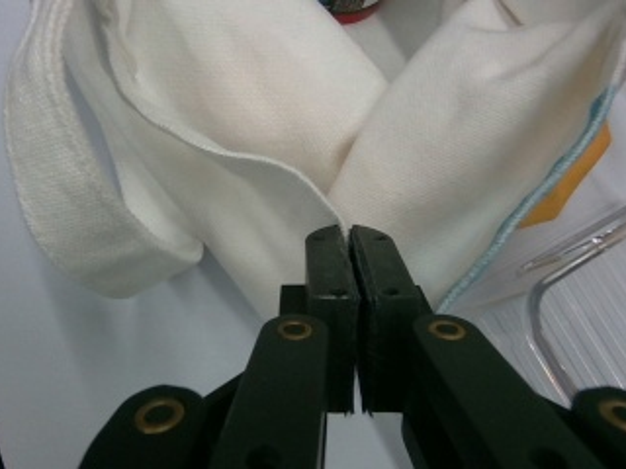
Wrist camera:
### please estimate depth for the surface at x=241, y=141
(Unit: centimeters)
14.7 centimeters.

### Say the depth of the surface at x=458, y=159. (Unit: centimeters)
13.5 centimeters.

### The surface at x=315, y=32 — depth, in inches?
5.9 inches.

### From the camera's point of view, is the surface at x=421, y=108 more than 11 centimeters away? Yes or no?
Yes.

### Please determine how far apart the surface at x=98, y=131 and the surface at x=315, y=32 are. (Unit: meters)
0.090 meters.

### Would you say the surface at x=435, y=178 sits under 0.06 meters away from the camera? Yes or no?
No.

